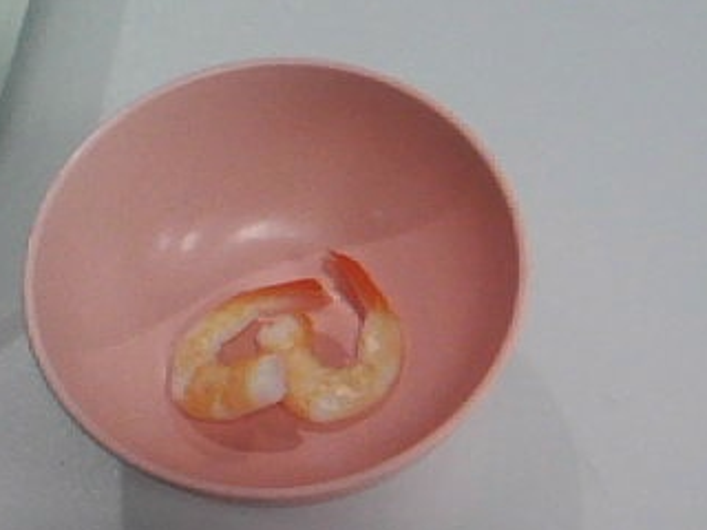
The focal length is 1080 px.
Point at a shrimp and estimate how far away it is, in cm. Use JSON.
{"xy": [215, 389], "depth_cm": 31.9}
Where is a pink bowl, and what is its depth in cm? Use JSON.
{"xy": [219, 188], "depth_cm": 33.9}
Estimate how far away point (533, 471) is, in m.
0.328
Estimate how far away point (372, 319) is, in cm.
33.4
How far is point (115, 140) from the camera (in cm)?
31.4
